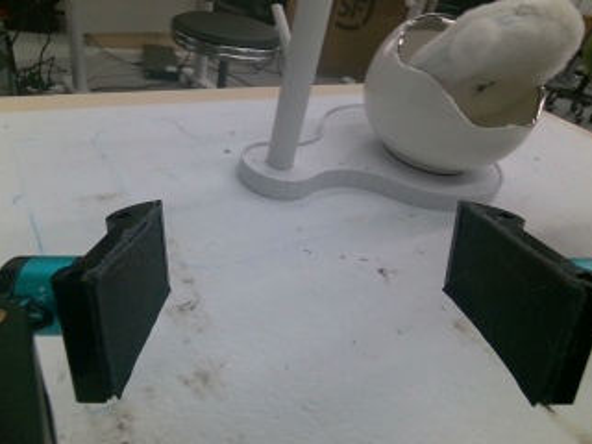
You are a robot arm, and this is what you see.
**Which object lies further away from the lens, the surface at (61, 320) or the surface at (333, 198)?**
the surface at (333, 198)

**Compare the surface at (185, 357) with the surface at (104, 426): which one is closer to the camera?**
the surface at (104, 426)

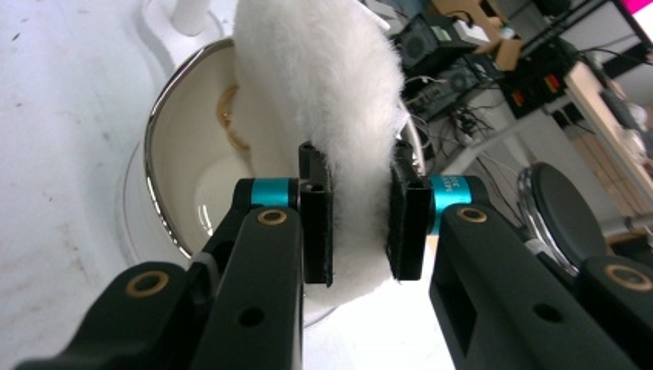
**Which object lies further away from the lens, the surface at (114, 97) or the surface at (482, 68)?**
the surface at (482, 68)

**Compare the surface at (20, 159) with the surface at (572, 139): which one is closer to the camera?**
the surface at (20, 159)

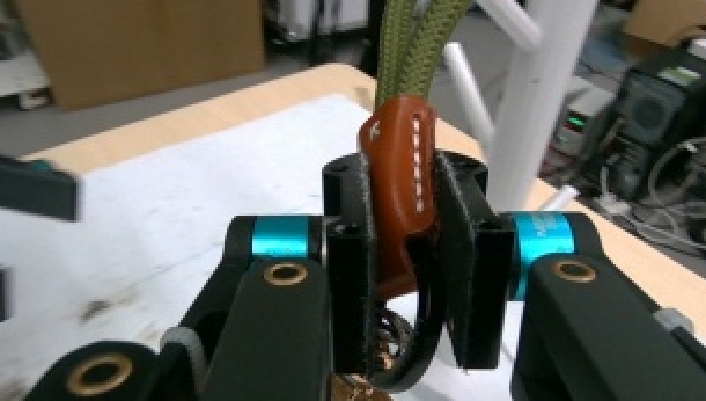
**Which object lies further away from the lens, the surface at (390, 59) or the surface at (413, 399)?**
the surface at (413, 399)

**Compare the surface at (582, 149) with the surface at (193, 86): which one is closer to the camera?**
the surface at (582, 149)

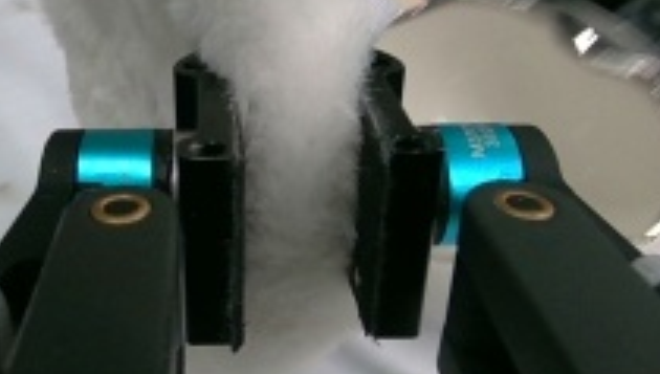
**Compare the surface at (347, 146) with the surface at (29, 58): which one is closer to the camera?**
the surface at (347, 146)

